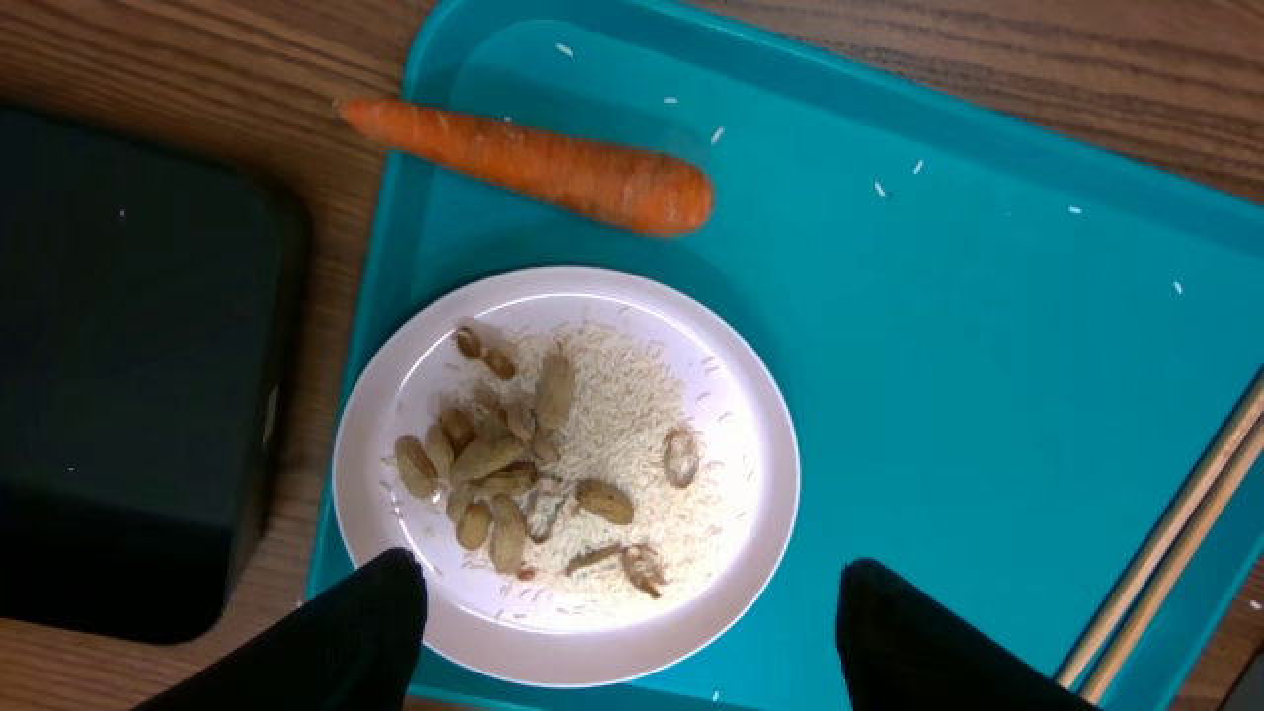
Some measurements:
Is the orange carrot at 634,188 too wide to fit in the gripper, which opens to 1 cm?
Yes.
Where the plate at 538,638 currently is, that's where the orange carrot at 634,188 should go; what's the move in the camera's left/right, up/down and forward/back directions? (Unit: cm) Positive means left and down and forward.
[4.4, 18.5, 6.9]
